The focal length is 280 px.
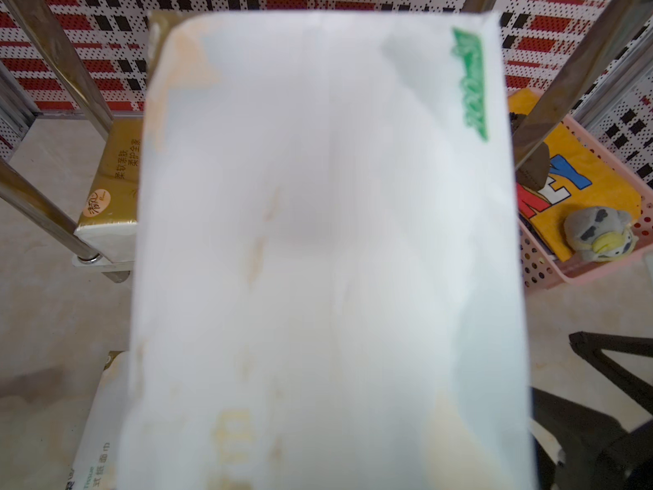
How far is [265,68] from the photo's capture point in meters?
0.061

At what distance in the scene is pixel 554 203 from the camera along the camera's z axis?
0.428m

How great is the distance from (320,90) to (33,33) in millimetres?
395

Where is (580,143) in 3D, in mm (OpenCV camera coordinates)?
(439, -165, 493)

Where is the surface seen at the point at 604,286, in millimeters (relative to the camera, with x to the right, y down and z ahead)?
(444, 62, 458)

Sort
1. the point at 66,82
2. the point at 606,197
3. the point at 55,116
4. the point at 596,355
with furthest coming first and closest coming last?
the point at 55,116, the point at 606,197, the point at 66,82, the point at 596,355

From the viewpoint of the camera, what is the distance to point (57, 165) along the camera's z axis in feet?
1.546

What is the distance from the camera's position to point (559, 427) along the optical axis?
140 mm

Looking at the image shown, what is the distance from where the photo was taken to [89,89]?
13.02 inches

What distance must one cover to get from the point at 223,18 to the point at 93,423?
1.161ft

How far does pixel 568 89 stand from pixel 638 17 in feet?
0.149

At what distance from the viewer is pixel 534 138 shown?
24.7cm

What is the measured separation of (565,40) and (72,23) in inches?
34.58

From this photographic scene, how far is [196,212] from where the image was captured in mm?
57

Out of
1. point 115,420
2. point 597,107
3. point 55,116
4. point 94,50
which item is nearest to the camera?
point 115,420

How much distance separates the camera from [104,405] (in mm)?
272

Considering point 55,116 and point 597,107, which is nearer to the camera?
point 55,116

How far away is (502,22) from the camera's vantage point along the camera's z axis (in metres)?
0.506

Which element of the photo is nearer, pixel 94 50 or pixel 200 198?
pixel 200 198

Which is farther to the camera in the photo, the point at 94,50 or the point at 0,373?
the point at 94,50

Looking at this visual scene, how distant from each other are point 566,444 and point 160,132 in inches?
7.94

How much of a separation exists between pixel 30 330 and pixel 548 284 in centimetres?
68.7

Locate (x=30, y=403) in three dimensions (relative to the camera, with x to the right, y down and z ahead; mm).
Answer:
(-338, 169, 312)
